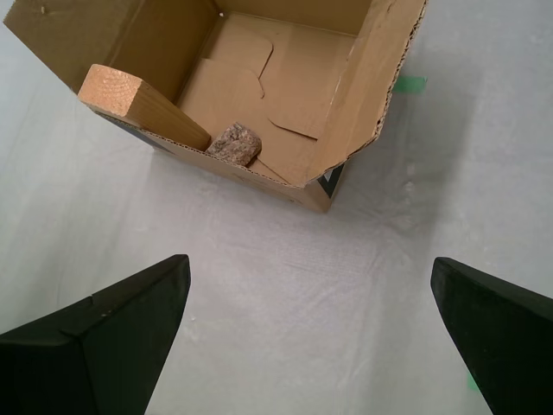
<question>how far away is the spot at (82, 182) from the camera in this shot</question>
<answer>It's 43.7 cm away.</answer>
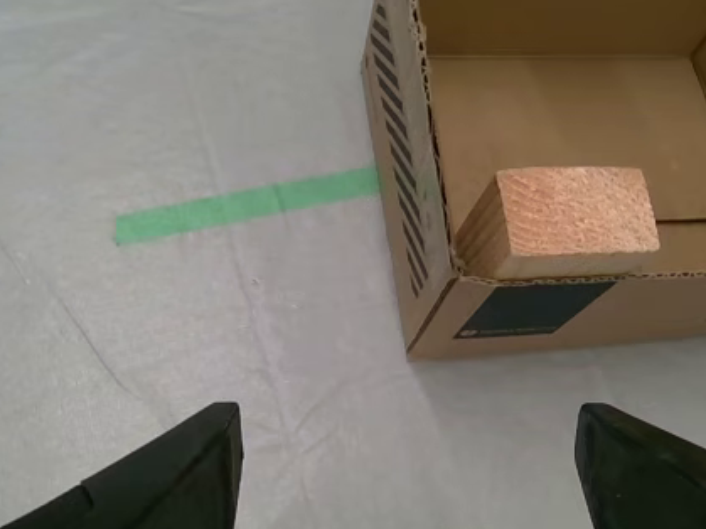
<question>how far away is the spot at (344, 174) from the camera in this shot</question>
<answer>It's 40.1 cm away.</answer>
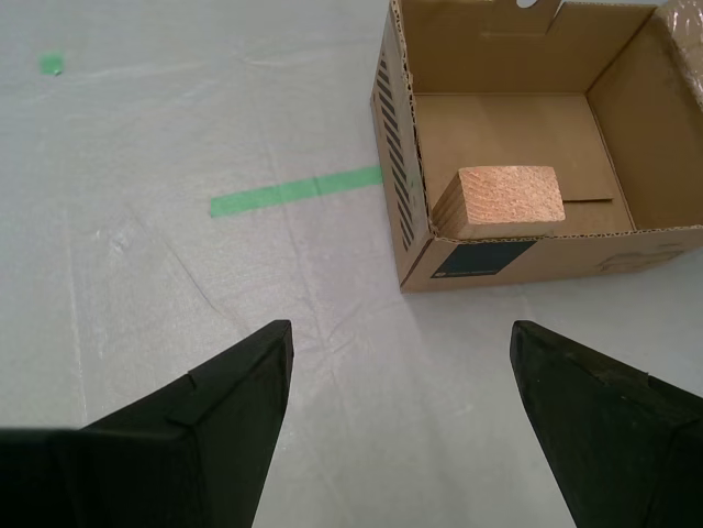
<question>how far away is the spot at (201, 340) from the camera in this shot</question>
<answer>It's 32.5 cm away.</answer>
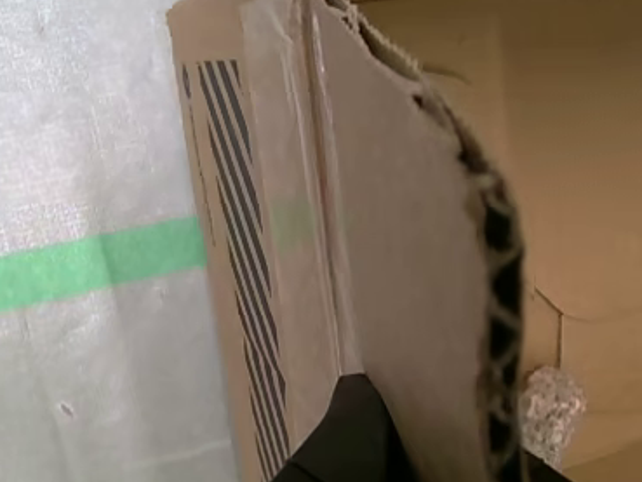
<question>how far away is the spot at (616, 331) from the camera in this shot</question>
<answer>It's 29.6 cm away.</answer>
